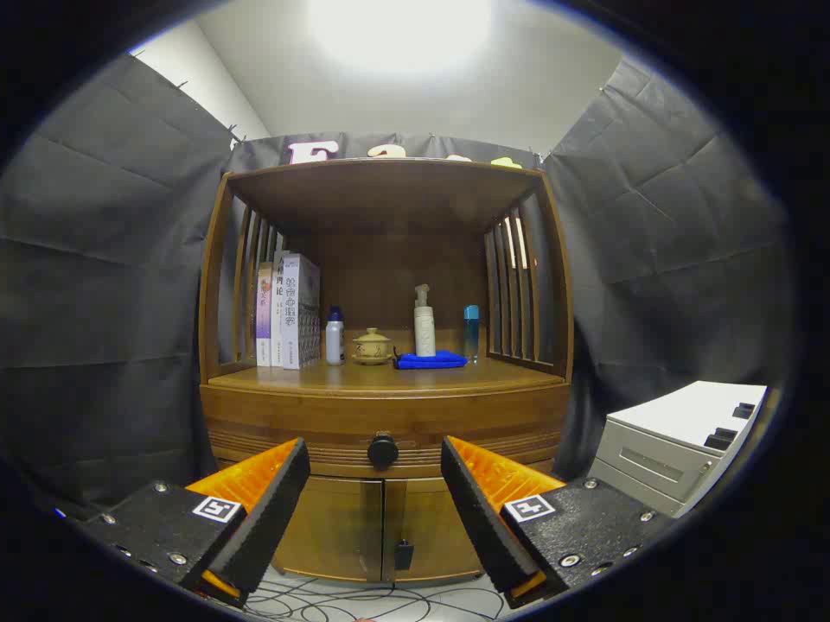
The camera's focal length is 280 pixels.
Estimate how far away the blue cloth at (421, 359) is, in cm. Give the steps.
Real size ≈ 13.3 cm
Endpoints: (396, 361), (464, 358)
Size in pixels = sqrt((464 - 396)^2 + (361 - 358)^2) = 68 px
Depth = focal length * real size / size in pixels = 280 * 13.3 / 68 = 54.8 cm
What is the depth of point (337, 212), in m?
0.570
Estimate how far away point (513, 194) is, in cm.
44.1
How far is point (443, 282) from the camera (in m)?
0.705
